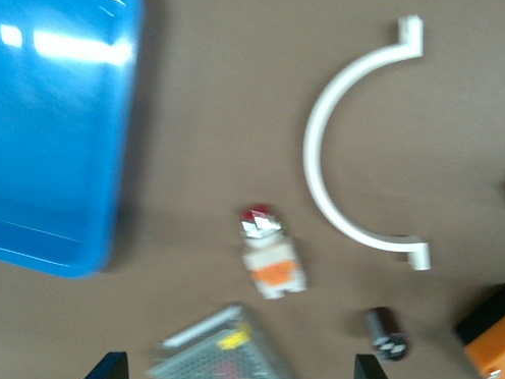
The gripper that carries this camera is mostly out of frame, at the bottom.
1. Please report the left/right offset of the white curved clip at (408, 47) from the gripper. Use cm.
11 centimeters right
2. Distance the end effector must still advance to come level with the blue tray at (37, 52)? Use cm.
~18 centimeters
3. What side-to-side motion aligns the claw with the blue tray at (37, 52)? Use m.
0.18 meters left
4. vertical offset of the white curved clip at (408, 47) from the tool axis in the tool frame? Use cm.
18 centimeters up
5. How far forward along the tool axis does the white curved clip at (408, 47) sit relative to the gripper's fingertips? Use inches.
~5 inches
